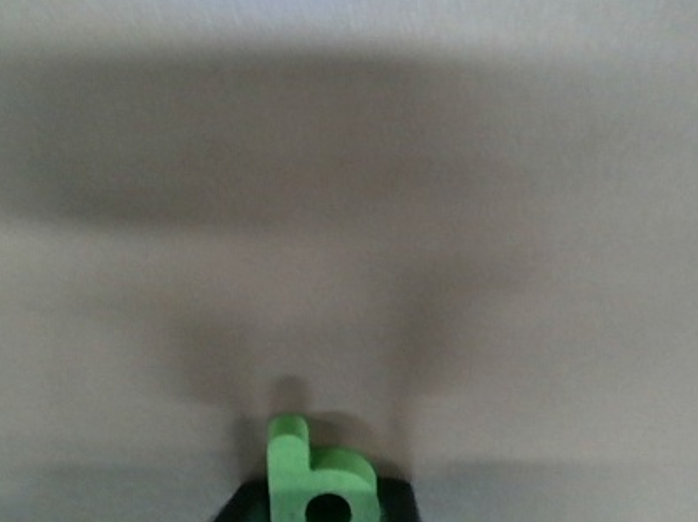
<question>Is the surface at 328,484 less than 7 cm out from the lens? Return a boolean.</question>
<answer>false</answer>
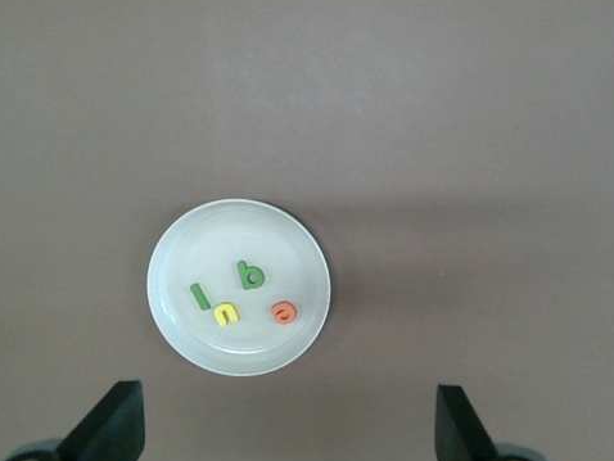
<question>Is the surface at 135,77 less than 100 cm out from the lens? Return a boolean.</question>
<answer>true</answer>
